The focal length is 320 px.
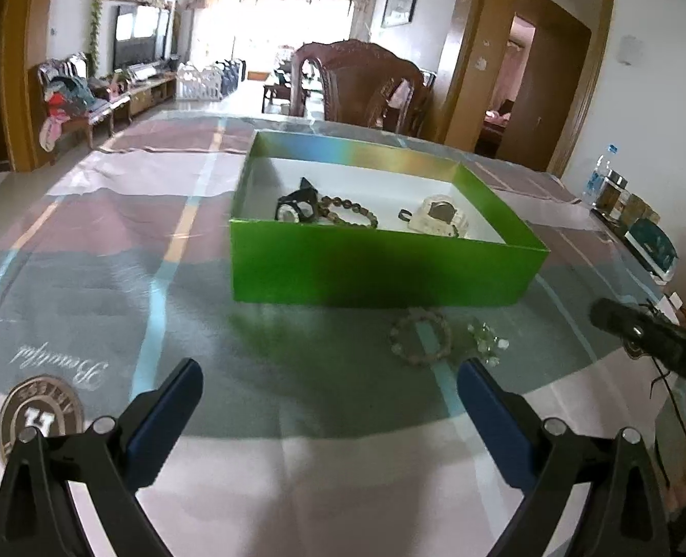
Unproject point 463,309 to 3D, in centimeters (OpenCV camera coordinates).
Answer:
(11.3, 2.9, 27.8)

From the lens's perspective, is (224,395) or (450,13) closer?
(224,395)

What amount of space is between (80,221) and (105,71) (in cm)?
408.0

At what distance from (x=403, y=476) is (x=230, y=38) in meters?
6.207

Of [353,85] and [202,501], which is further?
[353,85]

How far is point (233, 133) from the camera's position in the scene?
0.516m

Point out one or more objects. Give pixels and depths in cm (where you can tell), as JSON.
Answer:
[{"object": "white watch", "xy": [439, 215], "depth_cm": 36.4}, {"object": "pale bead bracelet", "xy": [418, 338]}, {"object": "black watch", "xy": [298, 205]}, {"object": "round logo", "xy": [42, 417]}, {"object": "brown bead bracelet", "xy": [349, 212]}, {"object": "water bottle", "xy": [598, 176]}]

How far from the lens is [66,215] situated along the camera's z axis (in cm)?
25.4

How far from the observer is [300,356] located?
207mm

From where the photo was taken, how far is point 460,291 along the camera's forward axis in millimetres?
263

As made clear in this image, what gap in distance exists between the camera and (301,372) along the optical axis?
198 millimetres

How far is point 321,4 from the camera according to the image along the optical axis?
3.993 m

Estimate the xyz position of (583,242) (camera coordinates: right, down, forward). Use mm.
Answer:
(498, -70, 506)

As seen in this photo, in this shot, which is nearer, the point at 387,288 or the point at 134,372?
the point at 134,372

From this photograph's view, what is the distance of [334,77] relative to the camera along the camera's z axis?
0.880 meters

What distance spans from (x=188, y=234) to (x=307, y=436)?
216mm

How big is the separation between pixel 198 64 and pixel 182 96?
2.524 feet

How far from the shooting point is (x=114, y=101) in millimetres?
2186
